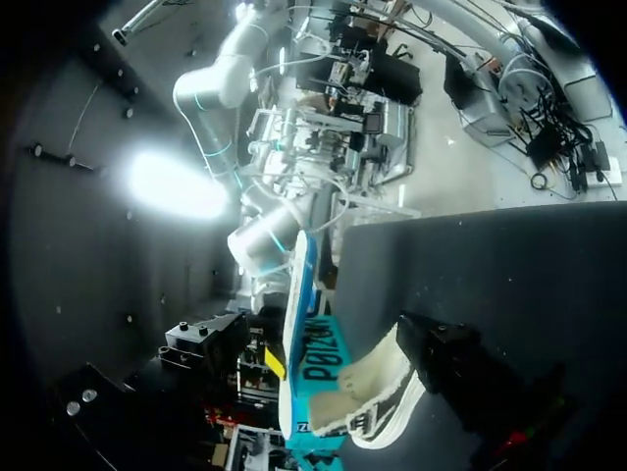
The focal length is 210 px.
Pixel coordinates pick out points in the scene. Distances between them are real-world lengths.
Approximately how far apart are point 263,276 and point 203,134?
0.417 metres

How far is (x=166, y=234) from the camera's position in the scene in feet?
7.656

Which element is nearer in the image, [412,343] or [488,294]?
[412,343]

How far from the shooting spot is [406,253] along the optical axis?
32.4cm

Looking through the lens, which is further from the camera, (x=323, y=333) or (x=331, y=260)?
(x=331, y=260)

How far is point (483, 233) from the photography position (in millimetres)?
164

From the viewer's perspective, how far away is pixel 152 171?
58.72 inches

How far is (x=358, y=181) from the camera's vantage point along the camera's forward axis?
2.928 m

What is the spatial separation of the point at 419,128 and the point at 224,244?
4113 mm

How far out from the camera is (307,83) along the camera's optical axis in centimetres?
176.9

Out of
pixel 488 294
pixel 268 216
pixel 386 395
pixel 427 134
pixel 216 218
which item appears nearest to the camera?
pixel 488 294

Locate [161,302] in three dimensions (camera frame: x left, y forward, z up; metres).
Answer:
(2.206, 2.281, -0.943)

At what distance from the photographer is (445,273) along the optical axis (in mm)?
217

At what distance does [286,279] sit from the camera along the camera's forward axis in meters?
0.413

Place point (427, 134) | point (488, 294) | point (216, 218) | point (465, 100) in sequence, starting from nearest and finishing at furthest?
point (488, 294) < point (465, 100) < point (427, 134) < point (216, 218)

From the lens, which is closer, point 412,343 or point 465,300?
point 412,343

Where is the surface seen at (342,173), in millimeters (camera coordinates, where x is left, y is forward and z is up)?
(-468, 3211, 1003)

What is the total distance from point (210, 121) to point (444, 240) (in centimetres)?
57.6

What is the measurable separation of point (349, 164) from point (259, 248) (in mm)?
2806

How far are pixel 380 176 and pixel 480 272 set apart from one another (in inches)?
84.69

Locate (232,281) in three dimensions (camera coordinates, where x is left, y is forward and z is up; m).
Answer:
(1.796, 4.242, -0.991)

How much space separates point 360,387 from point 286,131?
182.1 centimetres

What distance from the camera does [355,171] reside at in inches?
116.62
